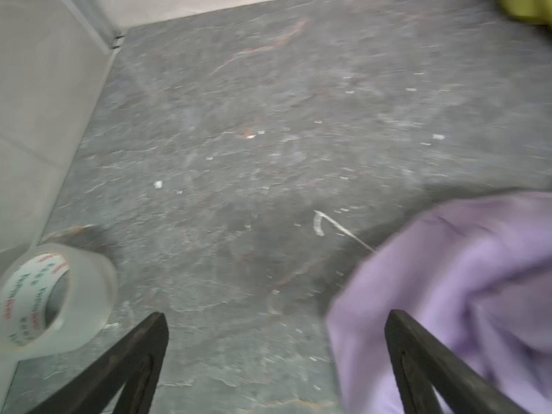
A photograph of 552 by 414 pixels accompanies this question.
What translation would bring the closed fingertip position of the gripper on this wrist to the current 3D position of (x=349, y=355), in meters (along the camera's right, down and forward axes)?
(0.056, 0.058, 0.084)

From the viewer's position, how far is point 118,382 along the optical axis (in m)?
0.066

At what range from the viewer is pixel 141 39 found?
42.8 centimetres

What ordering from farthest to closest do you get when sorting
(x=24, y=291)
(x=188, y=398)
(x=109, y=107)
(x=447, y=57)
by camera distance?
(x=109, y=107) > (x=447, y=57) > (x=24, y=291) > (x=188, y=398)

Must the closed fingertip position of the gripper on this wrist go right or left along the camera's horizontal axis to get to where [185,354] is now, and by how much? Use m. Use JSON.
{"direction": "left", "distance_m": 0.084}

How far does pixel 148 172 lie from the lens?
30.8cm

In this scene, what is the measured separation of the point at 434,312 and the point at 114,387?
177mm

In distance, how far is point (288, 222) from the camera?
25.1 cm

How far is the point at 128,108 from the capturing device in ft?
1.190

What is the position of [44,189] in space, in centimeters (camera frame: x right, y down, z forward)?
(-37.5, -2.7, 37.8)

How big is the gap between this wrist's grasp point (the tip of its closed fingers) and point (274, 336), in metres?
0.134

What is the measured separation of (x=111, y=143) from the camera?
13.40 inches

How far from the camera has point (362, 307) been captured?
18.7cm

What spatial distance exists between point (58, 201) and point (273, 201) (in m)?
0.298

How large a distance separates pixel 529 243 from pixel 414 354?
5.42 inches

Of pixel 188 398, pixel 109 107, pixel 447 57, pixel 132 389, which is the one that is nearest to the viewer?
pixel 132 389

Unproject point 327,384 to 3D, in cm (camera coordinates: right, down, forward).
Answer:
(4.3, 13.5, 19.5)

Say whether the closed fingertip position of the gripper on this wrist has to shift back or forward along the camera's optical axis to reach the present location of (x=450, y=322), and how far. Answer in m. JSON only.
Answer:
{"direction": "forward", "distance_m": 0.060}

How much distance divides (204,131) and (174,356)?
24.8 cm

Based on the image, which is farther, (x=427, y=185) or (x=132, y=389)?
(x=427, y=185)

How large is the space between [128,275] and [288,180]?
20.3 centimetres

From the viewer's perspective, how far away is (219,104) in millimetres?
332

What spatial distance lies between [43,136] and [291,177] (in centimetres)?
42.0

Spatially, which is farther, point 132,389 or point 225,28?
point 225,28

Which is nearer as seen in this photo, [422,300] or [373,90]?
[422,300]

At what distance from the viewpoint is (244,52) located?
1.196ft

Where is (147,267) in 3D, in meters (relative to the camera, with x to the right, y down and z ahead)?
(-0.141, 0.062, 0.260)
